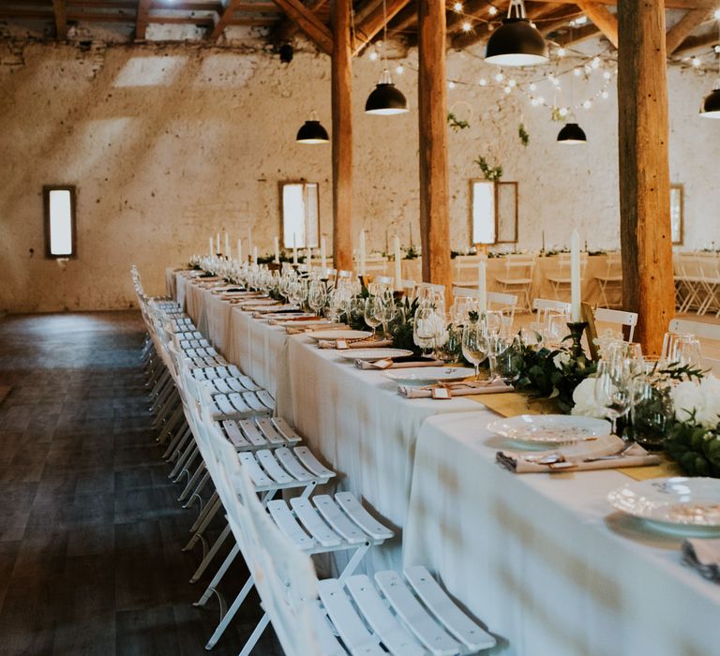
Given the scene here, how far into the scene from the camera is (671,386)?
2031 mm

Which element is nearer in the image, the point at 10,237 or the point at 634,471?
the point at 634,471

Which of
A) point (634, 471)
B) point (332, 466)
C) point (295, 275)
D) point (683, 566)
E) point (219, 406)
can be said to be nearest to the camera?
point (683, 566)

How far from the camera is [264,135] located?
1527 cm

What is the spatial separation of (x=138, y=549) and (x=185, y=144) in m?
12.0

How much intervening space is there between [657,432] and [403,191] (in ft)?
47.0

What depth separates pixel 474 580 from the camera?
6.91 ft

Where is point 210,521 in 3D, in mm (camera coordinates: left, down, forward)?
(691, 894, 3988)

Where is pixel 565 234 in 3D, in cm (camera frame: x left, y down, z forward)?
(-403, -183, 1692)

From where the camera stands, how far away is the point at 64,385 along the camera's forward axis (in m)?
7.75

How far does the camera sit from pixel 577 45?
16641 mm

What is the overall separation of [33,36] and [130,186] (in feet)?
9.39

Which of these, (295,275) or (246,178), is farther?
(246,178)

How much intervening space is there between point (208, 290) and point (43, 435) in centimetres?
204

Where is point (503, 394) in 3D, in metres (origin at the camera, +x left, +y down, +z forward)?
(-0.45, 0.21, 2.70)

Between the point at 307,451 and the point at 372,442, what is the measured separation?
0.59 metres

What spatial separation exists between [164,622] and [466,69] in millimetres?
14467

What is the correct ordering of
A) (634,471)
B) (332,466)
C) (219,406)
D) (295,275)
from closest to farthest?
(634,471)
(332,466)
(219,406)
(295,275)

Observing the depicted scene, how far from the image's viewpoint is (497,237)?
16469mm

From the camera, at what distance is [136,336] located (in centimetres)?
1109

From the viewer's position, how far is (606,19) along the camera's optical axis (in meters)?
10.4

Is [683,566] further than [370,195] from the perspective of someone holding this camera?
No

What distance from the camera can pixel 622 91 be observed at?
4.58 m
